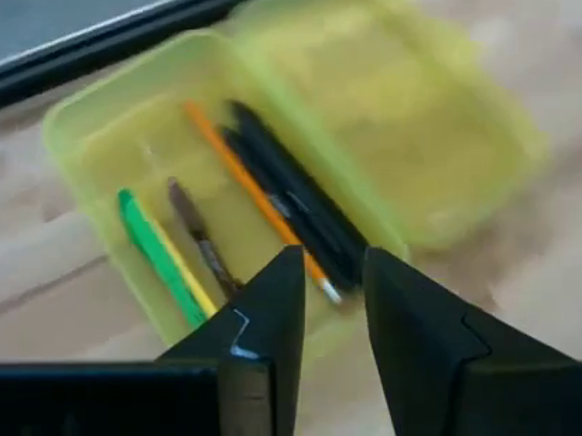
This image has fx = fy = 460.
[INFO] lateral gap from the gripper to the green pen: 10.6 cm to the left
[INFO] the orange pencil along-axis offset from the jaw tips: 21.9 cm
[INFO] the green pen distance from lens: 28.5 cm
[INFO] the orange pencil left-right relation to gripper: left
